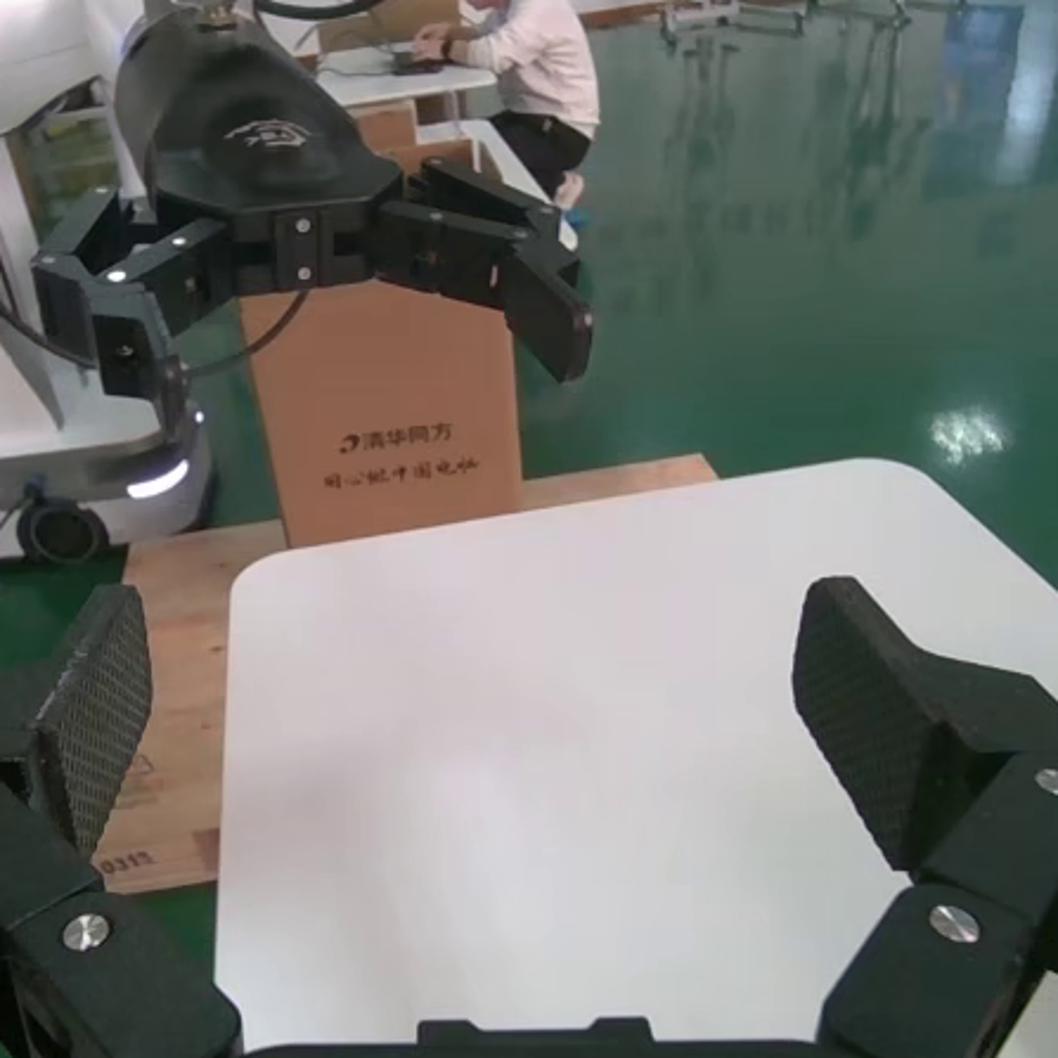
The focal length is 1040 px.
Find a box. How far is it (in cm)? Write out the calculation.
Pixel: (384, 372)
Endpoints: (263, 425), (515, 385)
Size in the image = √((515 − 263)² + (425 − 385)²) = 255 px
Physical size ≈ 36.3 cm
Depth = focal length × physical size / size in the image = 1040 × 36.3 / 255 = 148.0 cm
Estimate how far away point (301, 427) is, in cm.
148.2
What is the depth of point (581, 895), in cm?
52.5
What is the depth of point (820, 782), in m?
0.58
